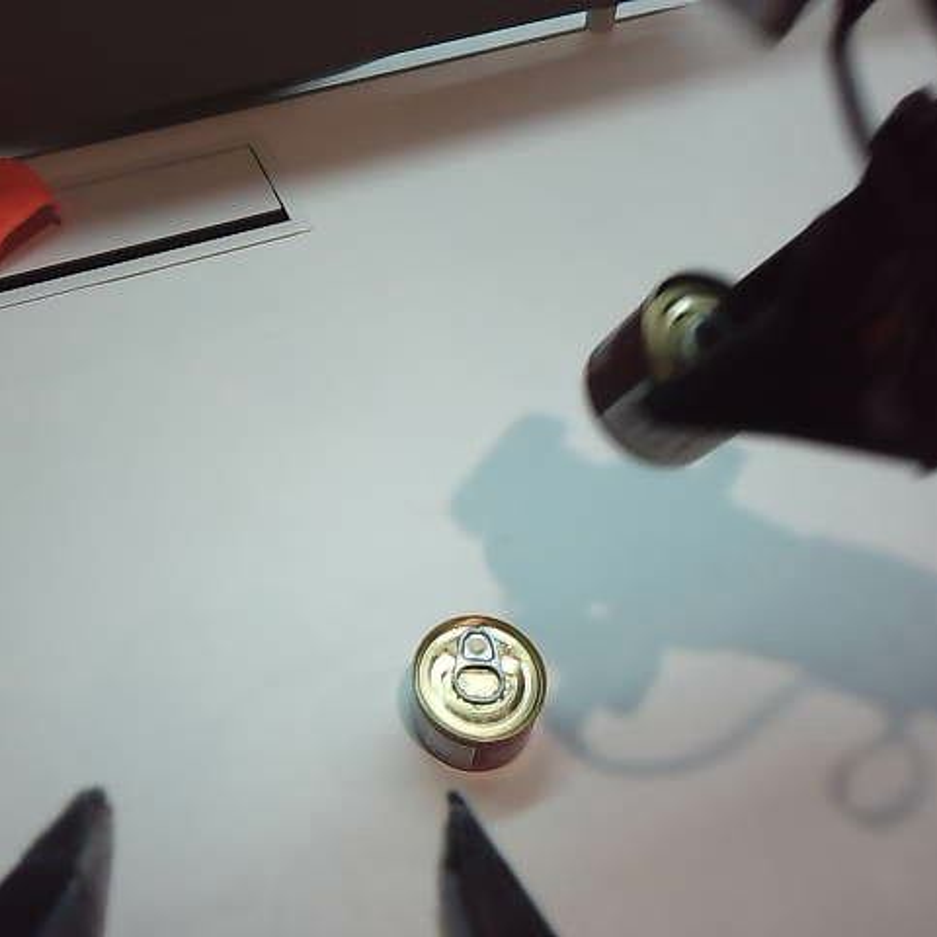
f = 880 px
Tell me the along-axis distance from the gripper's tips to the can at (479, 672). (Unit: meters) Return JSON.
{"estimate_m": 0.210}
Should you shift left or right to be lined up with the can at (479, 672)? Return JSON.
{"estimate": "right"}
